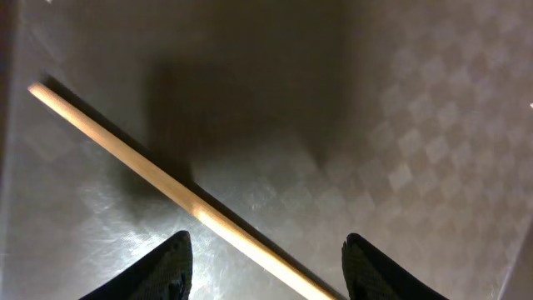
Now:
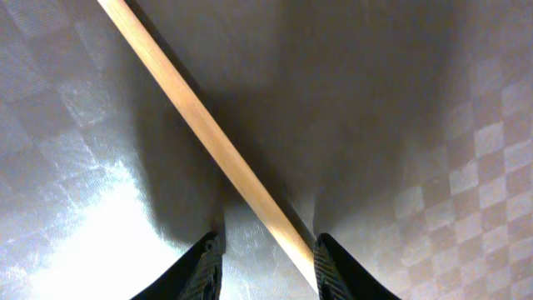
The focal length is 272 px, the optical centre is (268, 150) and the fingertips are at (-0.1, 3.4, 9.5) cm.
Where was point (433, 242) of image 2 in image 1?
[391, 230]
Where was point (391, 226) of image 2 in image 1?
[354, 228]
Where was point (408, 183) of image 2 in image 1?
[357, 192]
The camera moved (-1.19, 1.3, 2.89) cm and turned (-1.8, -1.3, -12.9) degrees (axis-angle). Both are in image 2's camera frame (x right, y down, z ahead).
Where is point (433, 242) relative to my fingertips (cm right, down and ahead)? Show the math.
In image 1: (391, 230)
Lens distortion: small
With the camera's turn undone = (391, 230) rotated by (1.8, 1.3, 12.9) degrees = (377, 248)
Disparity in x = 377 - 433 = -56 px
Pixels from centre = 377 - 268 = 109 px
Depth = (focal length * move right - pixels from centre * move ahead) / disparity = (272 * (-1.19) - 109 * 2.89) / (-56) = (-323.68 - 315.01) / (-56) = -638.69 / (-56) = 11.4 cm
Right of the camera = (x - centre x) * depth / focal length = (433 - 268) * 11.4 / 272 = 6.9 cm
Down from the camera = (y - centre y) * depth / focal length = (242 - 150) * 11.4 / 272 = 3.9 cm
Offset = (right, down, depth) - fingertips = (6.9, 3.9, 11.4) - (-0.1, 3.4, 9.5) = (7.0, 0.5, 1.9) cm
Would the fingertips close on that exact spot? no
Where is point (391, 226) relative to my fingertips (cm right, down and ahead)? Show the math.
In image 1: (354, 228)
Lens distortion: small
With the camera's turn undone = (354, 228) rotated by (1.8, 1.3, 12.9) degrees = (341, 237)
Disparity in x = 341 - 391 = -50 px
Pixels from centre = 341 - 268 = 73 px
Depth = (focal length * move right - pixels from centre * move ahead) / disparity = (272 * (-1.19) - 73 * 2.89) / (-50) = (-323.68 - 210.97) / (-50) = -534.65 / (-50) = 10.7 cm
Right of the camera = (x - centre x) * depth / focal length = (391 - 268) * 10.7 / 272 = 4.8 cm
Down from the camera = (y - centre y) * depth / focal length = (226 - 150) * 10.7 / 272 = 3.0 cm
Offset = (right, down, depth) - fingertips = (4.8, 3.0, 10.7) - (-0.1, 3.4, 9.5) = (4.9, -0.4, 1.2) cm
Would the fingertips close on that exact spot? maybe
